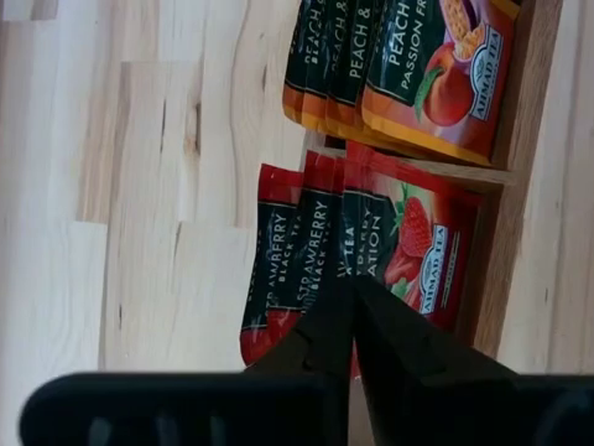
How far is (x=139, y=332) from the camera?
22.5cm

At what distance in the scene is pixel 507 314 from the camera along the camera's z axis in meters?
0.170

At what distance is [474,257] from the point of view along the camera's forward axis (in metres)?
0.144

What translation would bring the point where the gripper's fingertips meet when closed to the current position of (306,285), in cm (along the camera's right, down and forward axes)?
(-1.3, 0.0, 2.1)

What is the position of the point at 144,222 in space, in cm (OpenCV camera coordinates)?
(-8.3, 0.0, 22.4)

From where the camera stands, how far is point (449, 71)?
131mm

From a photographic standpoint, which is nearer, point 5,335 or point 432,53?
point 432,53

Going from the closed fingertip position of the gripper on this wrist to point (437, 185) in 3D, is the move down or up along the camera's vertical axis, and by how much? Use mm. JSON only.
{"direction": "up", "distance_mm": 33}

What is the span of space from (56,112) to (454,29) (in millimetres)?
224

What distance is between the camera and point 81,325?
236mm

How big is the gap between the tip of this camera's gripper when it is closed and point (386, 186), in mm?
40

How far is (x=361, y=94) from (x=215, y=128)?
0.109 meters

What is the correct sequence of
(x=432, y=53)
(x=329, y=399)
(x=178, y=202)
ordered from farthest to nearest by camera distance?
1. (x=178, y=202)
2. (x=432, y=53)
3. (x=329, y=399)

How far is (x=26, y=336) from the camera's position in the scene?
0.247 m

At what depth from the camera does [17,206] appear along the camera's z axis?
249 mm

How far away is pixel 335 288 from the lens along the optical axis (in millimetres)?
97

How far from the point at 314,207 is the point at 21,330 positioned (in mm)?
220

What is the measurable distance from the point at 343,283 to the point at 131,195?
16.5 cm

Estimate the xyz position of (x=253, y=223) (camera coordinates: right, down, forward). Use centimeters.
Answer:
(-2.2, 0.0, 20.6)

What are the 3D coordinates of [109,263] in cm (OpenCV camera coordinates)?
(-10.5, 2.3, 23.0)

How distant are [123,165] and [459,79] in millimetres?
180

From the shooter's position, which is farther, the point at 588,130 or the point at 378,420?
the point at 588,130

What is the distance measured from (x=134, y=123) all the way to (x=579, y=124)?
0.220 meters

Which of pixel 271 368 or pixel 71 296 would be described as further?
pixel 71 296

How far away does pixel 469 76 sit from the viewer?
0.136 metres

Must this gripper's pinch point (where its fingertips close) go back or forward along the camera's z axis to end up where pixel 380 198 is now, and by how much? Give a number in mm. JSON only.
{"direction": "forward", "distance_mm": 19}

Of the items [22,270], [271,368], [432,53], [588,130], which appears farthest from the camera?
[22,270]
